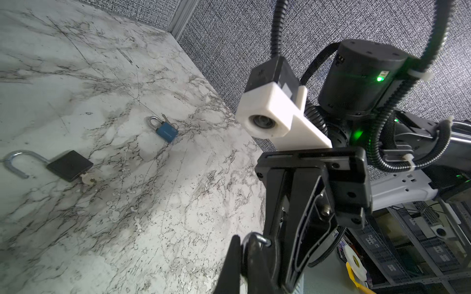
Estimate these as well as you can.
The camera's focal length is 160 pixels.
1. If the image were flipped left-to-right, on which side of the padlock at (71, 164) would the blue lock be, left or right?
left
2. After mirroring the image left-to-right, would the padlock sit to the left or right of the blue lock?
right
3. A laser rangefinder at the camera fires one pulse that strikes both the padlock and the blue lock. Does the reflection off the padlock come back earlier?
yes
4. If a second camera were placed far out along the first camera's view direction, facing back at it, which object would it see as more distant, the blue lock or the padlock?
the padlock
